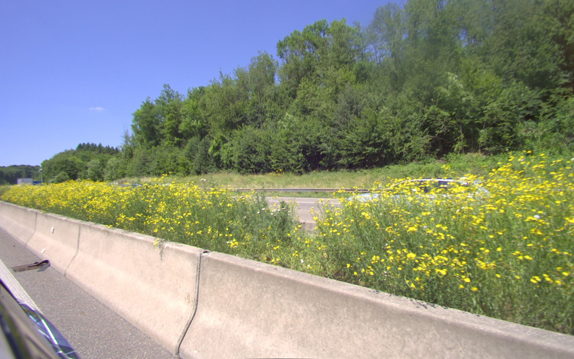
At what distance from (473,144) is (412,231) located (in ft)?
85.4

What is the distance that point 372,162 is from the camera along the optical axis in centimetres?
2912

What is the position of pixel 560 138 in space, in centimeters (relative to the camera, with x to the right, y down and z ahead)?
(2076, -290, 2226)

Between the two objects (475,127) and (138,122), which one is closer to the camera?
(475,127)

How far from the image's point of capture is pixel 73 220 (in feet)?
17.3

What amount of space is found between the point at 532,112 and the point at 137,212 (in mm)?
33434

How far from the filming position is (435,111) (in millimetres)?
25628

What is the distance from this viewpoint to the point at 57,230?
18.6 feet

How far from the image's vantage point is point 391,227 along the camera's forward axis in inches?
355

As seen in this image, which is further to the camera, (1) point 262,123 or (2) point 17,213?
(1) point 262,123

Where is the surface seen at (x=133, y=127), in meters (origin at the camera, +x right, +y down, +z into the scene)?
(-39.04, -12.94, 77.88)

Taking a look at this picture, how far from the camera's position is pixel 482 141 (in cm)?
2621

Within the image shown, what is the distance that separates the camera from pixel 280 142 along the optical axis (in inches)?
1468

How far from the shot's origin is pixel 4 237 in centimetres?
863

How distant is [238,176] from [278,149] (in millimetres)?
7250

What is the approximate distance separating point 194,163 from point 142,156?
1911 centimetres

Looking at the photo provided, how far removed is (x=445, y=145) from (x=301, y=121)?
15669mm

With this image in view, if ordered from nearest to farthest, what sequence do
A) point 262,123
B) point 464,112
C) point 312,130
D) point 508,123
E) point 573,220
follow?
point 573,220
point 508,123
point 464,112
point 312,130
point 262,123

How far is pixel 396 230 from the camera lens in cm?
846

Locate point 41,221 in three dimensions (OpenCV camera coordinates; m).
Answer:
(-5.28, 0.93, 6.54)

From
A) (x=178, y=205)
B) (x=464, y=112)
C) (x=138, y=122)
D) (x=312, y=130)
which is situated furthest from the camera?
(x=138, y=122)

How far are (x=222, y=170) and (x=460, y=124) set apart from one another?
3196 cm
